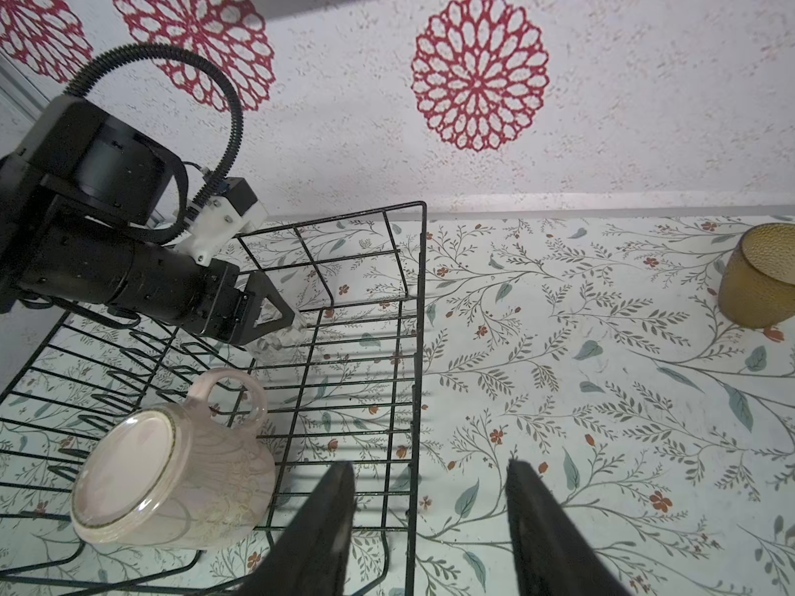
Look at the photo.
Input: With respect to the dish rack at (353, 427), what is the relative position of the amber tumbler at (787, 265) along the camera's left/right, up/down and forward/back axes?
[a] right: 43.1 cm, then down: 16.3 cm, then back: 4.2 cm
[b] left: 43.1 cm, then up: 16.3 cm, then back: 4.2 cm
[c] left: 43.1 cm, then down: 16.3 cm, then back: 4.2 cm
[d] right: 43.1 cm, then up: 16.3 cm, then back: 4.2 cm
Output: [d] right: 43.1 cm, then up: 16.3 cm, then back: 4.2 cm
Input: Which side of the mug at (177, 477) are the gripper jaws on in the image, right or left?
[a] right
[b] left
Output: [a] right
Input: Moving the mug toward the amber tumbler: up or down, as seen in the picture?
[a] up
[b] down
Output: [a] up
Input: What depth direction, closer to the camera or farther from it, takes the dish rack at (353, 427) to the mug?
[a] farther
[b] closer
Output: [b] closer
